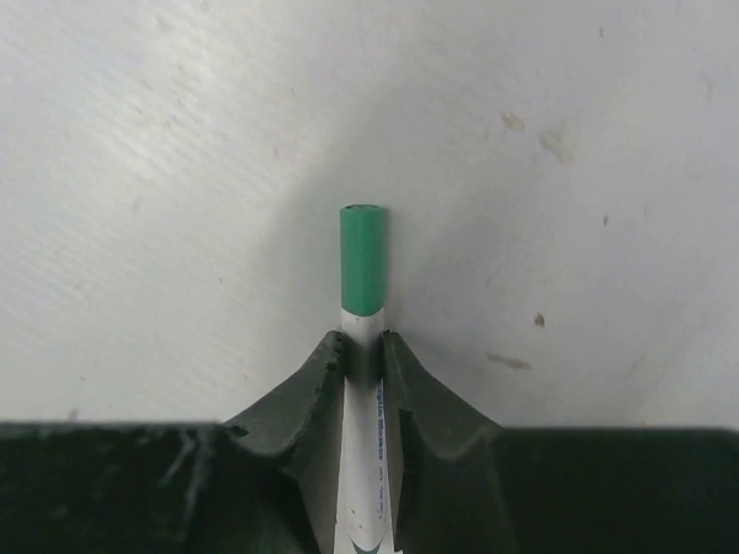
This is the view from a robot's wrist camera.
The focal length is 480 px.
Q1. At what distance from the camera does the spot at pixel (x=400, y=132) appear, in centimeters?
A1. It's roughly 13.2 cm from the lens.

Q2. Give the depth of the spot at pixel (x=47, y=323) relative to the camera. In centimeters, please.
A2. 15.1 cm, roughly.

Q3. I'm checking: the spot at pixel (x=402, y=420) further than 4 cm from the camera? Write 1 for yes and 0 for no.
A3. 1

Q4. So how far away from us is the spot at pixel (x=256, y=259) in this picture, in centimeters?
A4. Its depth is about 14.4 cm.

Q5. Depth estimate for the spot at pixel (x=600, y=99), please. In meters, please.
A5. 0.129 m from the camera.

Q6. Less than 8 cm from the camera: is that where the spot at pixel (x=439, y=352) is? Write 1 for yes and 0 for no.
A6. 0

